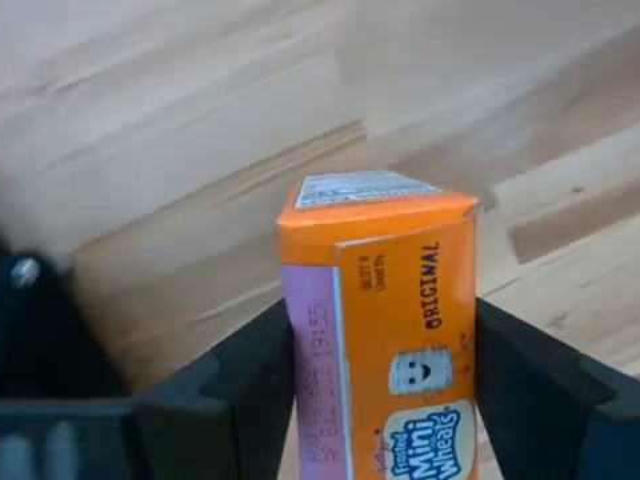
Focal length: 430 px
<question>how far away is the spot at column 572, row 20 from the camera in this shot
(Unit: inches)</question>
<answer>8.0</answer>
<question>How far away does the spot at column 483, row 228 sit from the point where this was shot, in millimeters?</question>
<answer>216</answer>
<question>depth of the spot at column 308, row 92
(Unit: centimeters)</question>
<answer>20.0</answer>
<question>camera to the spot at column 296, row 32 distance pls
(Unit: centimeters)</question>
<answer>19.5</answer>
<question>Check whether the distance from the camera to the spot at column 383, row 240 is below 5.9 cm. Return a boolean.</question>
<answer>False</answer>
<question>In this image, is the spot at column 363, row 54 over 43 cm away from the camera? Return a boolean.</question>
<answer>False</answer>
